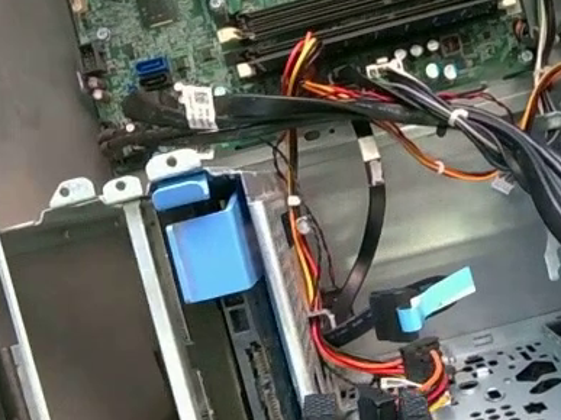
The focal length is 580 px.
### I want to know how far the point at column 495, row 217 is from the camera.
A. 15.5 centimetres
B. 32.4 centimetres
B

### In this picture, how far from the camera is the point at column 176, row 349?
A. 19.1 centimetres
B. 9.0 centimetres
A

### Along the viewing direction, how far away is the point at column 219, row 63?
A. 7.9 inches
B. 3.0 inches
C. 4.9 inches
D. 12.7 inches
D

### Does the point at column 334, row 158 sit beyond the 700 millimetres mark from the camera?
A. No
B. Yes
A

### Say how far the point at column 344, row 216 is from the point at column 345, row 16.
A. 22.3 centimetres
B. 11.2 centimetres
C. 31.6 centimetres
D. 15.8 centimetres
B

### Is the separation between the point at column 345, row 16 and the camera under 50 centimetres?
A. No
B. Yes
B

